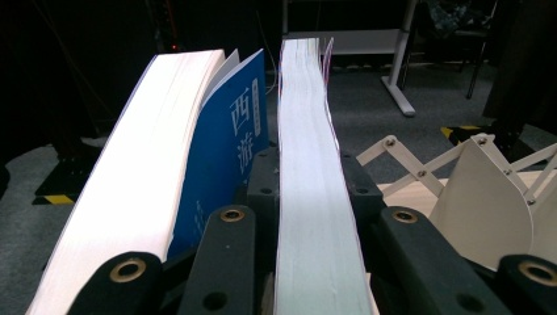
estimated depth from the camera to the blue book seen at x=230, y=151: 0.17 m
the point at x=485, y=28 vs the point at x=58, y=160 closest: The point at x=58, y=160
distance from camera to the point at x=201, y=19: 1.66 m
